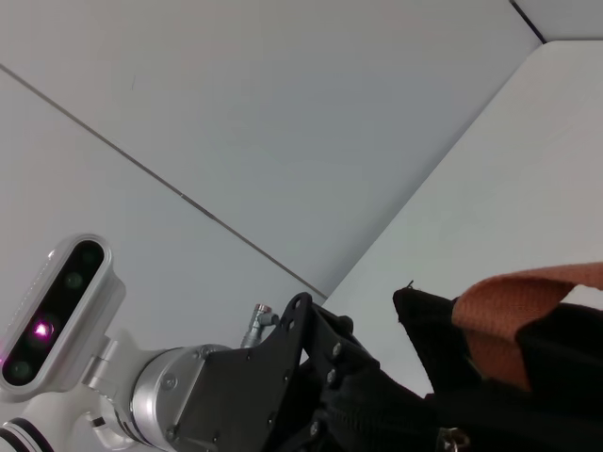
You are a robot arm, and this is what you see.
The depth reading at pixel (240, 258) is 26.6 inches.
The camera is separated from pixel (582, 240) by 17.9 inches.
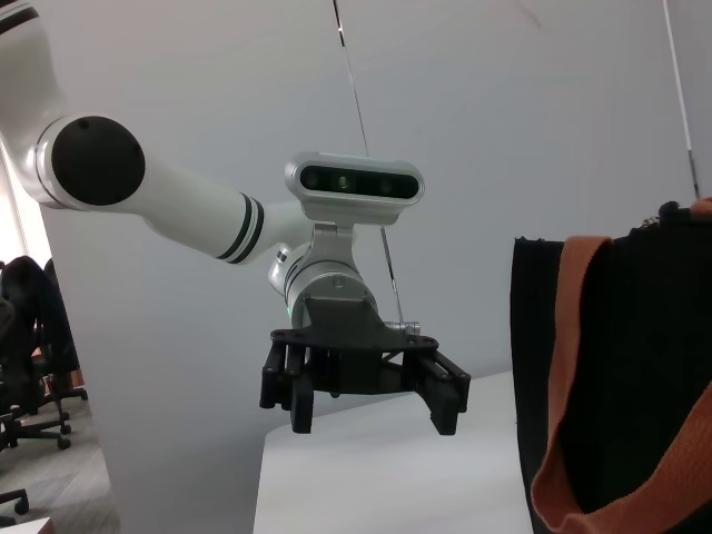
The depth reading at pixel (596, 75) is 33.4 inches.
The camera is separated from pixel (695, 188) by 34.3 inches.
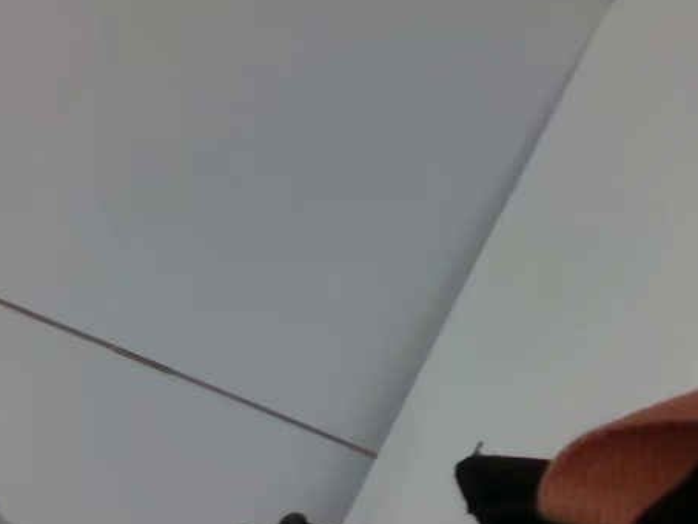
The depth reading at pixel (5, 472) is 24.7 inches.
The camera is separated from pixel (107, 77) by 23.7 inches.
